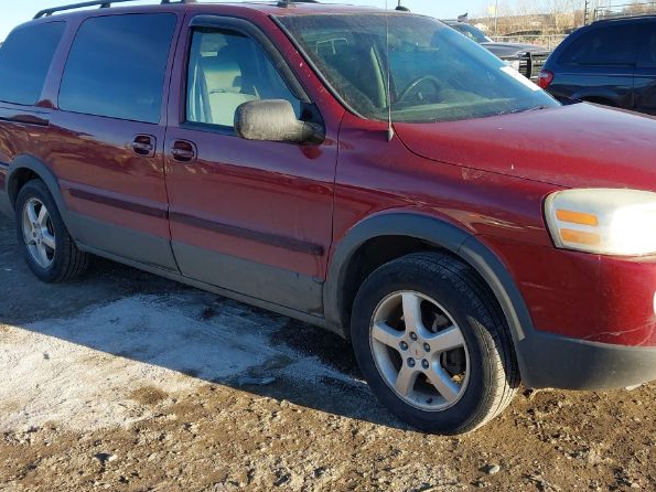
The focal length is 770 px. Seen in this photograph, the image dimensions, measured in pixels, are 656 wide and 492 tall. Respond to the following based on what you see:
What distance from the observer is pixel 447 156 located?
3.09m

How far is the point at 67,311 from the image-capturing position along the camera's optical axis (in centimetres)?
496

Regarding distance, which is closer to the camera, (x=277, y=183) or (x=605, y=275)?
(x=605, y=275)

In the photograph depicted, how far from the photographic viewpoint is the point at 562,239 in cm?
273

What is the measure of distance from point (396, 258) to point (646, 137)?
1205 mm

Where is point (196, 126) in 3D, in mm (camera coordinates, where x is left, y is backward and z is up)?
(684, -4041, 625)

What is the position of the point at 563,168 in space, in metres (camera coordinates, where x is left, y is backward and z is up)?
(-0.89, -2.89, 0.29)

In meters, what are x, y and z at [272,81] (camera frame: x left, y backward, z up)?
(0.27, -3.77, 0.81)

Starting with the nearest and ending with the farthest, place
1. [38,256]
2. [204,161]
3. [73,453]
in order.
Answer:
1. [73,453]
2. [204,161]
3. [38,256]

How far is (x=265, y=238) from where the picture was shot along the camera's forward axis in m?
3.77

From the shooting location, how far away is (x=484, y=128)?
3.32 meters

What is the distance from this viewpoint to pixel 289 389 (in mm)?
3733

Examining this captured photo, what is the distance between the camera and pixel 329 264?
11.5 feet

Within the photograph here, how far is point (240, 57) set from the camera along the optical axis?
394cm

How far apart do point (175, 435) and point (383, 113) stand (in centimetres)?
169

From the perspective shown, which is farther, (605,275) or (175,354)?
(175,354)

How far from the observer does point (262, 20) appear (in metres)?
3.85

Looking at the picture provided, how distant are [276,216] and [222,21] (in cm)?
113

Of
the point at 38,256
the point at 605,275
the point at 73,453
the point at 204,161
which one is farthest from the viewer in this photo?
the point at 38,256

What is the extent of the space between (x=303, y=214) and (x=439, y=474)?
4.24 ft

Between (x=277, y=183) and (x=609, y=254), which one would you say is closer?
(x=609, y=254)

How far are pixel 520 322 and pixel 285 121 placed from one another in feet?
4.35

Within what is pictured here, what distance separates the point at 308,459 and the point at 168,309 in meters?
2.02
